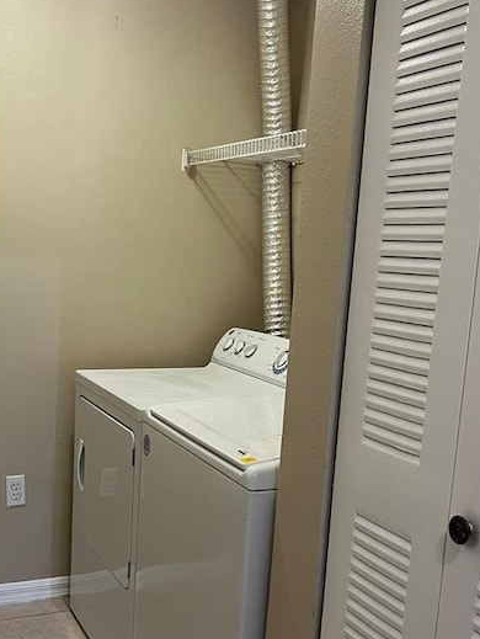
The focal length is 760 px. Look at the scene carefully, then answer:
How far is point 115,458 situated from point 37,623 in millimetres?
849

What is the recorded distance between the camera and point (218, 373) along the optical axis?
284 centimetres

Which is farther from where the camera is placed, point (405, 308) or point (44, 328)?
point (44, 328)

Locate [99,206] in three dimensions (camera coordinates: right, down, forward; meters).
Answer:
(-0.52, -0.41, 2.86)

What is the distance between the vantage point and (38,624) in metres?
2.72

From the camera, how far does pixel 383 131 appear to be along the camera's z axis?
4.32 feet

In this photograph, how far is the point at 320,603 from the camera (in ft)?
4.69

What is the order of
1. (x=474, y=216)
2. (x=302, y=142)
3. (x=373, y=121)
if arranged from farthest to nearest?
(x=302, y=142) > (x=373, y=121) > (x=474, y=216)

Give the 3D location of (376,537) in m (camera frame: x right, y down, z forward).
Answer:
(0.23, 0.37, 1.29)

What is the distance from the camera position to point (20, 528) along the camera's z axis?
285 cm

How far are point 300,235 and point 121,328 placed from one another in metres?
1.57

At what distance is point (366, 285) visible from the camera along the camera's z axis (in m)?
1.34

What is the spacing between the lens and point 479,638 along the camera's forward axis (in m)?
1.08

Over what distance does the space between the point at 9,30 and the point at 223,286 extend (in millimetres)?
1188

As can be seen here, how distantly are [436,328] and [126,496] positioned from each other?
137cm

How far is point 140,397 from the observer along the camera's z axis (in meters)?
2.34

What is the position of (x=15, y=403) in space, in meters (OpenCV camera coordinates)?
(-0.83, 0.31, 2.80)

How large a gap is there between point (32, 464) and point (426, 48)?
7.13 ft

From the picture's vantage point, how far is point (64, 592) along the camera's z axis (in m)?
2.95

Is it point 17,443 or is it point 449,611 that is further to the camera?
point 17,443

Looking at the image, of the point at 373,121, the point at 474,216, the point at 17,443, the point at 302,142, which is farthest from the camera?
the point at 17,443

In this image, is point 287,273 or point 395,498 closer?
point 395,498

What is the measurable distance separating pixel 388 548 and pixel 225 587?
1.77ft
